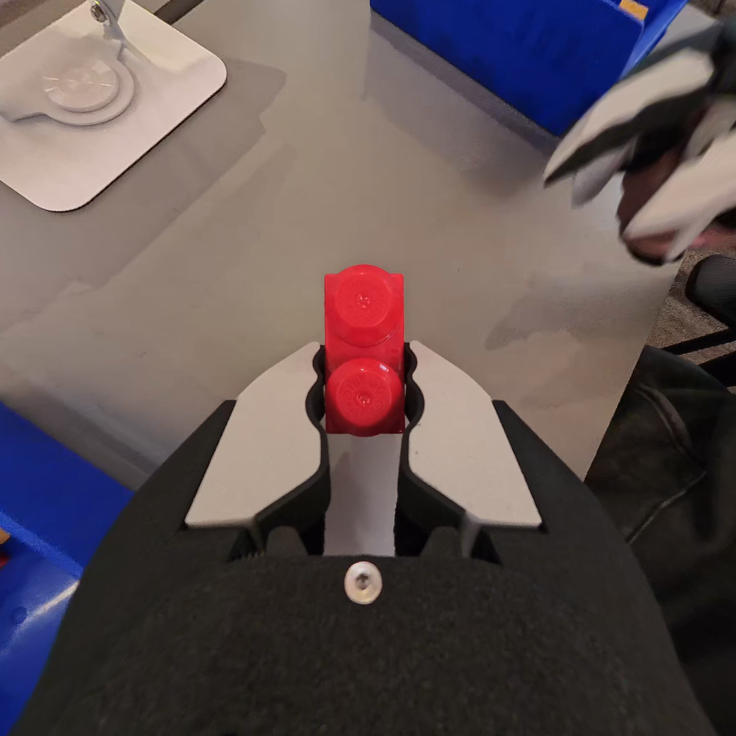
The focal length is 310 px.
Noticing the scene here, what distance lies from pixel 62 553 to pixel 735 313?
1.893 feet

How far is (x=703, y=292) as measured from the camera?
0.340m

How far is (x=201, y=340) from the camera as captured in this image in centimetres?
25.5

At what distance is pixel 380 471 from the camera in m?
0.245

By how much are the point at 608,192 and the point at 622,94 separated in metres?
0.216

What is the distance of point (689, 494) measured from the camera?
0.301 m

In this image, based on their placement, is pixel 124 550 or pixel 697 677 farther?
pixel 697 677

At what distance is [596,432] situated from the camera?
0.268 metres

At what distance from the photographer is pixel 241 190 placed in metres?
0.289

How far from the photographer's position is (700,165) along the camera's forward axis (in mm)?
128

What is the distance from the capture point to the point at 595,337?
289 mm

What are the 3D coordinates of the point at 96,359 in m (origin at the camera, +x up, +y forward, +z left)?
(0.007, 0.244, 0.214)

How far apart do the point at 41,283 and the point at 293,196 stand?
22.1 cm

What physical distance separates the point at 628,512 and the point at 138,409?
1.477 ft

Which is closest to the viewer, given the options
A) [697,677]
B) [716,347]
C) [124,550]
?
[124,550]

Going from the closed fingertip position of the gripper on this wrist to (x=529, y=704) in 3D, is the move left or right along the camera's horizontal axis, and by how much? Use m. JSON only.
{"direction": "right", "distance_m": 0.021}

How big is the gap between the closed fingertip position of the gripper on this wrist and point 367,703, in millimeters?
117

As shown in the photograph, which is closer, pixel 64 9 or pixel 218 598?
pixel 218 598

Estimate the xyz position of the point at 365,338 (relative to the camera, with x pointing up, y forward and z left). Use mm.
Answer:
(10, 106, 1)

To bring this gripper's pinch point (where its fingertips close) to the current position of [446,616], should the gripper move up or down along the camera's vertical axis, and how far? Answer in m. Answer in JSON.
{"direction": "down", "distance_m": 0.046}

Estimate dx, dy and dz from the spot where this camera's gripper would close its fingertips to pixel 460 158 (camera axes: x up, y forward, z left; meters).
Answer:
(0.208, 0.178, -0.097)

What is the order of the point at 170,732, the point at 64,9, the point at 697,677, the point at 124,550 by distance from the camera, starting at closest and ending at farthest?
1. the point at 170,732
2. the point at 124,550
3. the point at 697,677
4. the point at 64,9

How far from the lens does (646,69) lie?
16.2 cm

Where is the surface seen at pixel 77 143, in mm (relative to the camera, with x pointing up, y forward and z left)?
(203, 279, 263)

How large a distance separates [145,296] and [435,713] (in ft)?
1.022

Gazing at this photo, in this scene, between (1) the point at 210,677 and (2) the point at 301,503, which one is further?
(2) the point at 301,503

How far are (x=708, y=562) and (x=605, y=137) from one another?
1.154ft
